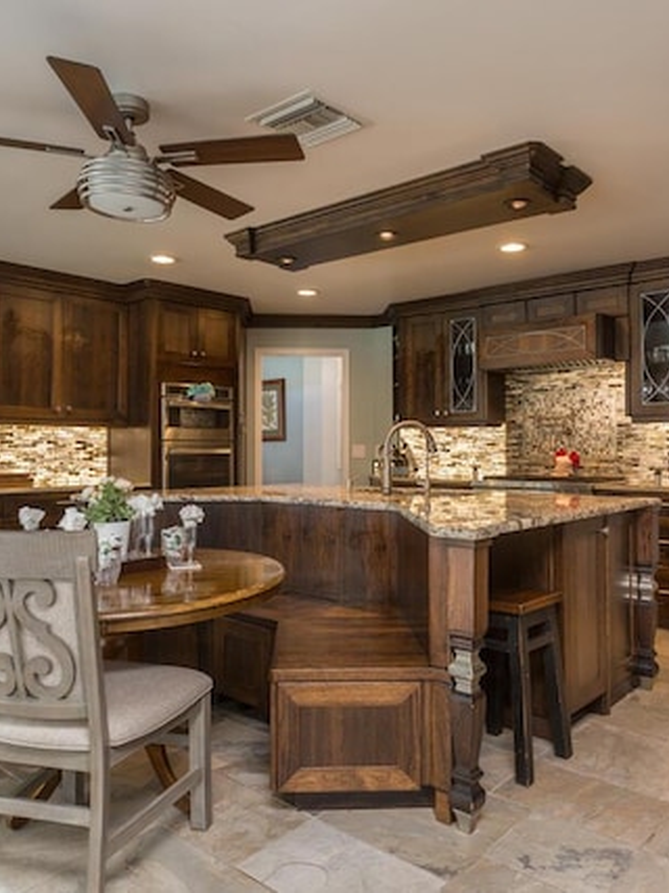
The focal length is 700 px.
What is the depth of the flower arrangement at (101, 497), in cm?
241.4
